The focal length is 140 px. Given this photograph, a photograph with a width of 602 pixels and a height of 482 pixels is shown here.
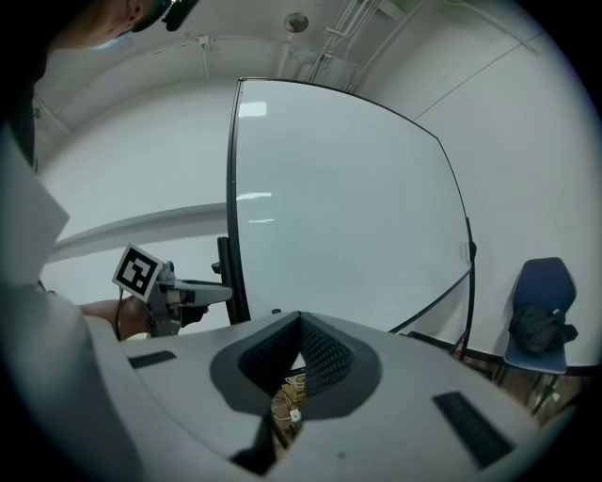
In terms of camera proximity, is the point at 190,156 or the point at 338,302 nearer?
the point at 338,302

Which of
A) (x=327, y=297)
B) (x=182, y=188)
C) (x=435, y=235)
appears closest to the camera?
(x=327, y=297)

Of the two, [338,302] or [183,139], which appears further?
[183,139]

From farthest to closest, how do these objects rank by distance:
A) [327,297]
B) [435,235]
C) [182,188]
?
[182,188] > [435,235] > [327,297]

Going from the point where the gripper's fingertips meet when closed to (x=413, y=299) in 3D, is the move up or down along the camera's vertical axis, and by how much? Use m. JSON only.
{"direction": "down", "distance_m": 0.148}

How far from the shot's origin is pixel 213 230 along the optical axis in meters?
0.874

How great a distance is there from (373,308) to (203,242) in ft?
3.297

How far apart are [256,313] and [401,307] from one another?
1.391ft

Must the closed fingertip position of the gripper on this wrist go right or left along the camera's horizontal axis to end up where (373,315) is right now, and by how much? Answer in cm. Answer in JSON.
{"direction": "right", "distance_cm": 20.5}

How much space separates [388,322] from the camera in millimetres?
353

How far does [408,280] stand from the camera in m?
0.391

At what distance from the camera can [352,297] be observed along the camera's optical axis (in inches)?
12.88

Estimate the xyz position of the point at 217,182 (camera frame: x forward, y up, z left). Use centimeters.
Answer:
(78.9, 37.2, 53.5)

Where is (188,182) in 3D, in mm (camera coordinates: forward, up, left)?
(719, 369, 715)

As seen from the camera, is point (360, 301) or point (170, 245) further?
point (170, 245)

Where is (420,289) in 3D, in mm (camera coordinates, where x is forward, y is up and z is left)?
(408, -175, -426)

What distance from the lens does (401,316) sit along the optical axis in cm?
36.9

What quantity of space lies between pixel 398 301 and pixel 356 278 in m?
0.192

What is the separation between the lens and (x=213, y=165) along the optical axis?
2.587 ft

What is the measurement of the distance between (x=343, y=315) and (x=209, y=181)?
997 mm

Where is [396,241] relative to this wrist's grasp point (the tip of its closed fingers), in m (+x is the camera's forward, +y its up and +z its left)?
(0.277, 0.051, -0.292)

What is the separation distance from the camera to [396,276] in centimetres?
37.4

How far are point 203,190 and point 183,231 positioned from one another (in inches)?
12.37

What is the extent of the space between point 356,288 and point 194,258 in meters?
0.970

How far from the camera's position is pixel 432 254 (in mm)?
448

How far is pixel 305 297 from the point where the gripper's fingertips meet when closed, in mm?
201

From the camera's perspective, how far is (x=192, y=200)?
0.719m
